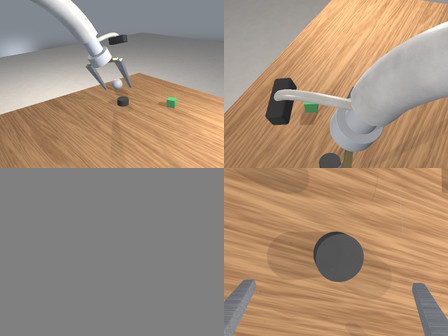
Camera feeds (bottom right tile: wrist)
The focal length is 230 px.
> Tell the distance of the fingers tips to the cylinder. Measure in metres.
The straight-line distance between the gripper tips and the cylinder is 0.041 meters.
